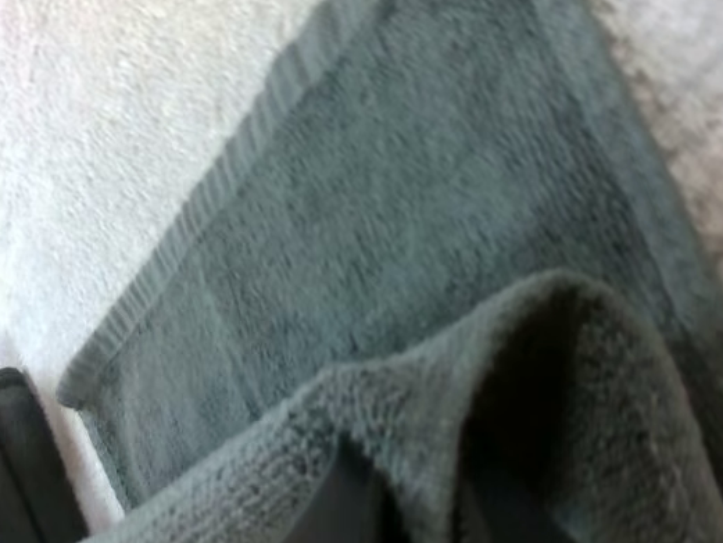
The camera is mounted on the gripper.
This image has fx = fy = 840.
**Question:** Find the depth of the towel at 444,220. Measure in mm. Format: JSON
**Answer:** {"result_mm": 171}

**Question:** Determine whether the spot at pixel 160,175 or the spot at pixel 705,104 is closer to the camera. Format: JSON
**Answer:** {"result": "spot at pixel 705,104"}

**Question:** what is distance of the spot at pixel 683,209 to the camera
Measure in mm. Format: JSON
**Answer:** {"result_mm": 130}

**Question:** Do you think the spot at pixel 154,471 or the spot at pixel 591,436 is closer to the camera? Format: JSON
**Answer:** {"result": "spot at pixel 591,436"}

